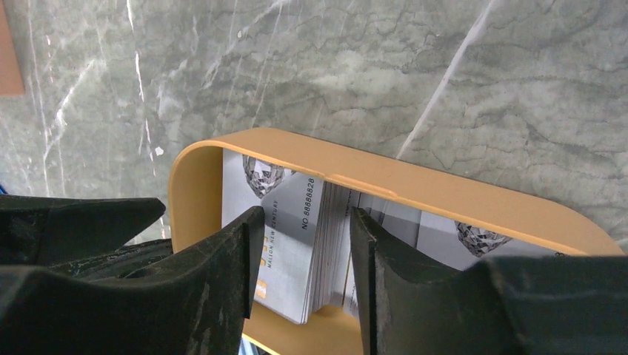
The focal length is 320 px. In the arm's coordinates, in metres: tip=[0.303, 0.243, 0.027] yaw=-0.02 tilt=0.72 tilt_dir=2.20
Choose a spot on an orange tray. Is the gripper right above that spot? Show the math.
Orange tray: at (518, 214)
Where the gripper would land: (307, 216)
Gap right in the image ≈ 0.081 m
Gap up in the image ≈ 0.024 m
Image right, in the arm's axes = (cos(yaw), sin(yaw)) = (cos(-0.02), sin(-0.02)) = (1.000, -0.020)
Image up, in the arm's axes = (-sin(yaw), cos(yaw)) = (0.020, 1.000)
Move = gap right × image right + gap up × image up = 0.081 × (1.000, -0.020) + 0.024 × (0.020, 1.000) = (0.081, 0.022) m
Target = tip + move = (0.303, 0.243) + (0.081, 0.022) = (0.384, 0.265) m
Distance to move = √(0.081² + 0.022²) = 0.084 m
Lined up (within 0.02 m)? 0.084 ≥ 0.02, so no
